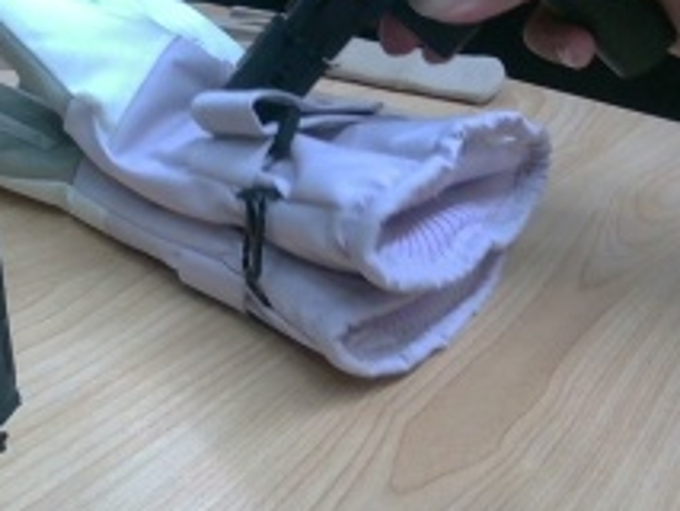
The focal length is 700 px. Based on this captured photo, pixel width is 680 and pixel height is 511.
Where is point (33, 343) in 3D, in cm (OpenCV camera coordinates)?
(-9.2, 2.7, 20.2)

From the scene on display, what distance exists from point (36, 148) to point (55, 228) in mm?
37

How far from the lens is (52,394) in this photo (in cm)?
18.5

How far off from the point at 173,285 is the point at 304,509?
10.0 cm

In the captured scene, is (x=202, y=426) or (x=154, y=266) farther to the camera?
(x=154, y=266)

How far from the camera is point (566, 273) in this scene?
10.75 inches

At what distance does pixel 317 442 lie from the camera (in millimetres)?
182

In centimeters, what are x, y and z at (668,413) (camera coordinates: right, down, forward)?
(9.4, 4.5, 20.7)

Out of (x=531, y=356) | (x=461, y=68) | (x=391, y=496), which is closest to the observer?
(x=391, y=496)

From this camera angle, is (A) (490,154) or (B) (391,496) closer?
(B) (391,496)

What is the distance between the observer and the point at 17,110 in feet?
0.960

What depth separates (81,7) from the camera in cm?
26.1

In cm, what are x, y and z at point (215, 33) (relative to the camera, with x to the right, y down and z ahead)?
(-5.6, -9.9, 30.4)

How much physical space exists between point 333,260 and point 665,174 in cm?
25.4

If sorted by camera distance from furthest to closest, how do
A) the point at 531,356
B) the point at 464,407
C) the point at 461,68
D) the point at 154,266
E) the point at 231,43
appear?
the point at 461,68 > the point at 231,43 > the point at 154,266 > the point at 531,356 > the point at 464,407

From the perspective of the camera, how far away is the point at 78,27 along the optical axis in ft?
0.830

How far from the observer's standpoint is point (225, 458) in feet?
0.568

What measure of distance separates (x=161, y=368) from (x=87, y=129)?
3.73 inches

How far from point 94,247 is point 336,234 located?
11.3 cm

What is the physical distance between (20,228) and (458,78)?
304mm

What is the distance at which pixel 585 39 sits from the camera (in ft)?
0.776

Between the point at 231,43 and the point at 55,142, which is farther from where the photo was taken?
the point at 231,43

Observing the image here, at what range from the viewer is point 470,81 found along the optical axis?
458 mm
